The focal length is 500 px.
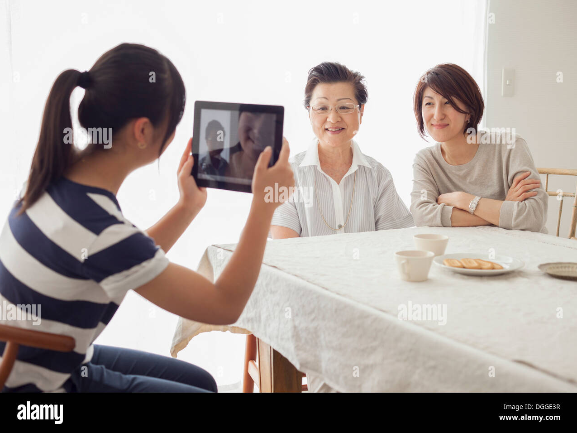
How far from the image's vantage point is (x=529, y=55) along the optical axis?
2.83 metres

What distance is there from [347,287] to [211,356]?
1.46m

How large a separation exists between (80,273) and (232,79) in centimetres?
159

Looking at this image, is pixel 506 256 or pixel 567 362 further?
pixel 506 256

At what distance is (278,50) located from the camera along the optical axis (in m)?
2.25

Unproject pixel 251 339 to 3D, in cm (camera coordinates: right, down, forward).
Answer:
(-12, 39, 158)

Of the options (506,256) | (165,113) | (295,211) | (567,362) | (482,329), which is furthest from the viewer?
(295,211)

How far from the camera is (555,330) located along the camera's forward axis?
2.23 feet

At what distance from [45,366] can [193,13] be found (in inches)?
67.5

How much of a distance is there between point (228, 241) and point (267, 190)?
140cm

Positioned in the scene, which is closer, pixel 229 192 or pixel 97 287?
pixel 97 287

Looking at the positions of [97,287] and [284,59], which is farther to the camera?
[284,59]

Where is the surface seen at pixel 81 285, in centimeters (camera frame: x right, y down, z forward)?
(-31, 10, 74)

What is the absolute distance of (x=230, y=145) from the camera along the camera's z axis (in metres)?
0.97

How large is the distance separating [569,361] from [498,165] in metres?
1.20

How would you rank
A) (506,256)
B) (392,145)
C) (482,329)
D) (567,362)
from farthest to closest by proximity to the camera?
(392,145), (506,256), (482,329), (567,362)

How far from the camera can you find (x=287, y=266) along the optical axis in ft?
3.55

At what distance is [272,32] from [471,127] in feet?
3.28

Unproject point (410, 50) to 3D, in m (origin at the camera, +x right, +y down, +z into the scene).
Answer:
(0.62, -0.85, 2.59)

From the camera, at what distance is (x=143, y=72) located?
0.78 meters

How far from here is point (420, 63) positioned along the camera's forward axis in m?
2.61

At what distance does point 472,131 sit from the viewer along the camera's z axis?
1.76 meters

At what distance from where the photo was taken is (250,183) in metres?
0.96
